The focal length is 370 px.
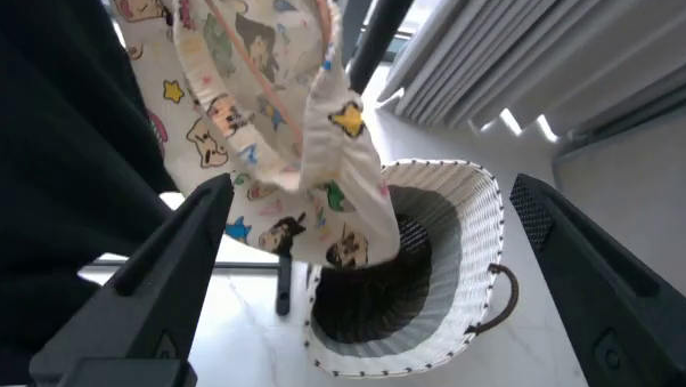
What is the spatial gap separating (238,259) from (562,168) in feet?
3.979

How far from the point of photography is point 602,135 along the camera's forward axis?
128.2 cm

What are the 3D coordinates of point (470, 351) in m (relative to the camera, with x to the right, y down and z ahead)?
(0.401, 0.496, 1.158)

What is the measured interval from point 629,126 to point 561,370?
82.8 centimetres

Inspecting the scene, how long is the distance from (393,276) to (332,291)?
201mm

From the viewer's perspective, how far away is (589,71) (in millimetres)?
1092

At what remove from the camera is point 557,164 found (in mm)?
1402

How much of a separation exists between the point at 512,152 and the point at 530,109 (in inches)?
6.74

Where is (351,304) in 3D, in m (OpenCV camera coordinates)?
(0.026, 0.323, 1.077)

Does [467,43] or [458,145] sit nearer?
[467,43]

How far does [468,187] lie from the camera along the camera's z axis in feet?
2.831

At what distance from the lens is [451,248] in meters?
0.932

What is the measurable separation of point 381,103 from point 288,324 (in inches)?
30.87

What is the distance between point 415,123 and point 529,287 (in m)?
0.683

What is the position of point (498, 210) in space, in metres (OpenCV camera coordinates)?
(0.331, 0.037, 0.782)

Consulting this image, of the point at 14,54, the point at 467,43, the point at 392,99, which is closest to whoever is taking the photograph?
the point at 14,54

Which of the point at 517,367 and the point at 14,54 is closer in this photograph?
the point at 14,54

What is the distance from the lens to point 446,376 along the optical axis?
3.682ft

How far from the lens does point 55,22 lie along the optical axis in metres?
0.316

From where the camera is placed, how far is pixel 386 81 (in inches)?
47.30

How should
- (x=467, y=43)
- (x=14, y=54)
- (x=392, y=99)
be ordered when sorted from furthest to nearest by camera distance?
(x=392, y=99) > (x=467, y=43) > (x=14, y=54)

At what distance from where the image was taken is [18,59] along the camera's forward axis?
11.62 inches

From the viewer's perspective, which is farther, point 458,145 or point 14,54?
point 458,145
